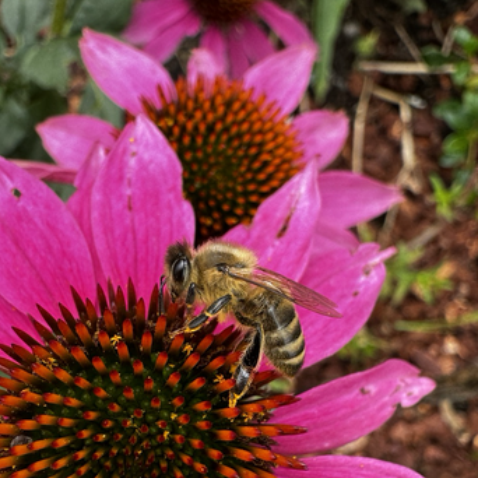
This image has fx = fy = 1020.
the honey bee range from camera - 89 mm
